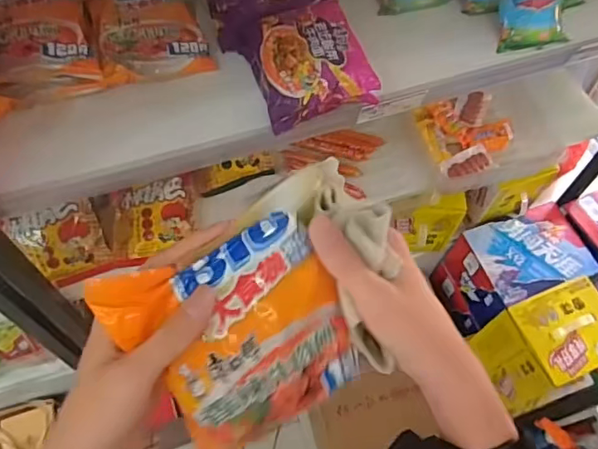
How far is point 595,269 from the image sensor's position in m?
1.238

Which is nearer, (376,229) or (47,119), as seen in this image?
(376,229)

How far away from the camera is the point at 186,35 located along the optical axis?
0.763m

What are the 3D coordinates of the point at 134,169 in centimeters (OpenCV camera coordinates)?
(-22.9, -7.6, 74.5)

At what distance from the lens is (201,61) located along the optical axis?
2.512 ft

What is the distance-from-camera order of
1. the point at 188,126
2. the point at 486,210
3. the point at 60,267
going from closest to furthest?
the point at 188,126, the point at 60,267, the point at 486,210

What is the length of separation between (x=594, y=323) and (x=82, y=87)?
1.023 m

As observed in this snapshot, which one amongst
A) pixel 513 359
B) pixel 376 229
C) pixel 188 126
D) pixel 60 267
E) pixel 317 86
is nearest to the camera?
pixel 376 229

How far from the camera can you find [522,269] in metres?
1.247

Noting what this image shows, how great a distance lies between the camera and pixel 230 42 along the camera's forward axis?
76.8cm

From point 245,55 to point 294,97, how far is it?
0.136 metres

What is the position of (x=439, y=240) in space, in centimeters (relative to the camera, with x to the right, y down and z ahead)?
(34.2, 3.8, 129.5)

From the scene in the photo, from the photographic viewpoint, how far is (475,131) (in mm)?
1096

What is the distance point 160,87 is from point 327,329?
1.658ft

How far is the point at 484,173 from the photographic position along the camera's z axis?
1.050 meters

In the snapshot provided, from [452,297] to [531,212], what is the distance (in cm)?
30.3

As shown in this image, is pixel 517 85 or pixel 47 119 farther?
pixel 517 85

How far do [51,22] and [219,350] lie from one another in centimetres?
57.0

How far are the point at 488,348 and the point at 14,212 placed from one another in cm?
100.1

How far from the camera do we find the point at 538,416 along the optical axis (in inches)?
51.94

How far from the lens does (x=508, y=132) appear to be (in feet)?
3.592

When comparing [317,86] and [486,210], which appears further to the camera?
[486,210]

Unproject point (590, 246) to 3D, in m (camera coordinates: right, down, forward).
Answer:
(0.698, 0.053, 1.266)
